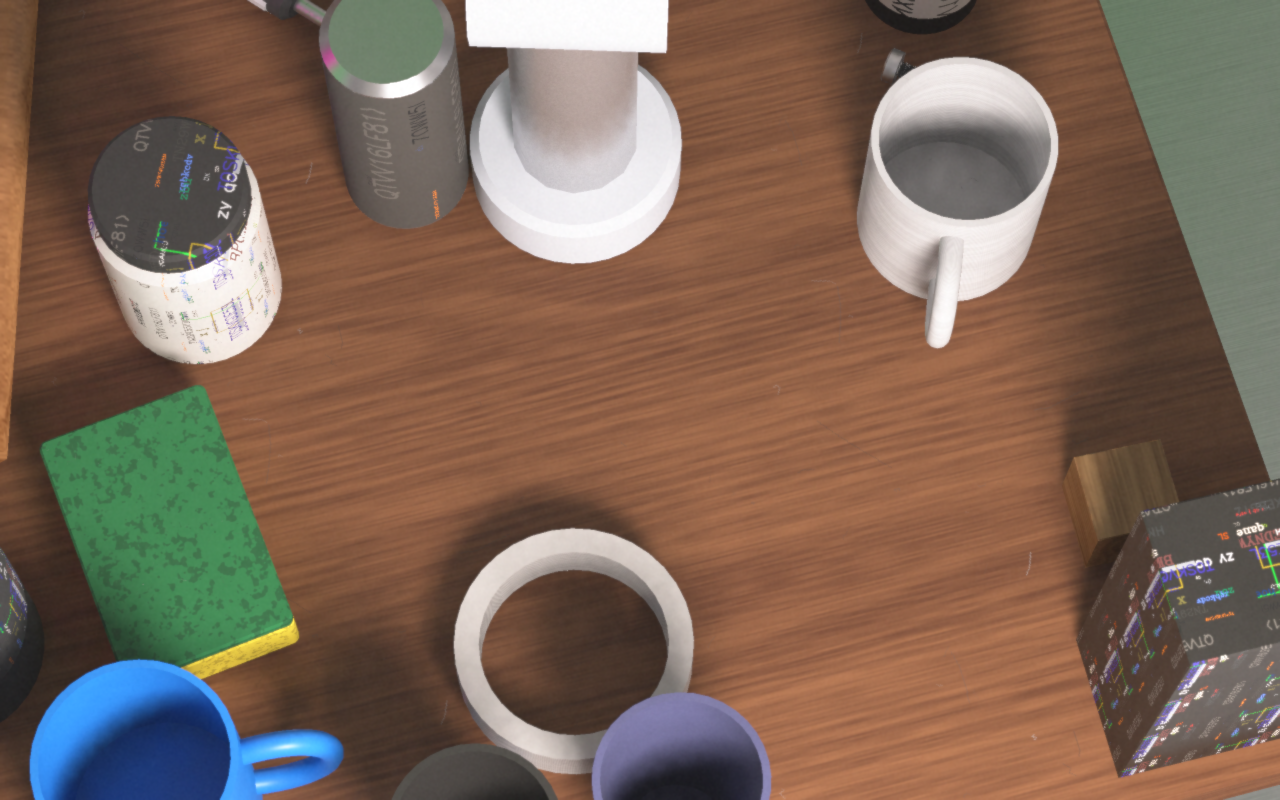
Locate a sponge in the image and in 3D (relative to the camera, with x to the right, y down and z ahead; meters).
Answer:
(169,537), at (-0.189, 0.055, 1.237)

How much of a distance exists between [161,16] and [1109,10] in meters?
0.91

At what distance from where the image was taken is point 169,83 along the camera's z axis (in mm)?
1343

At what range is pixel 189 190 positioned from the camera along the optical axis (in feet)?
3.95

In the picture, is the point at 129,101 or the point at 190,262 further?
the point at 129,101

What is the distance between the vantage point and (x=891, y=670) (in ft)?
4.11

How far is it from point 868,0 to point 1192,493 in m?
0.26

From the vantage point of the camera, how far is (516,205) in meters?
1.28

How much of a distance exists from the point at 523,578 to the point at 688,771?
0.11 metres

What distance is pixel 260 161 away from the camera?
4.363 ft

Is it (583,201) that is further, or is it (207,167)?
(583,201)

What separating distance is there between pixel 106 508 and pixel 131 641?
5.7cm

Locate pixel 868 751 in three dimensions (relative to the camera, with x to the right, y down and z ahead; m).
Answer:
(0.092, 0.141, 1.240)

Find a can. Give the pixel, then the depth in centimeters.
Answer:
(396,107), 120.5 centimeters

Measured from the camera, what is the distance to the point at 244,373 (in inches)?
51.00

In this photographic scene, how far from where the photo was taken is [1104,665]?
3.988 ft

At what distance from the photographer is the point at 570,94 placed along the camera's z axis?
120.0 cm

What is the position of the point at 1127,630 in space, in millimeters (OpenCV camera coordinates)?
(184, 87, 1164)
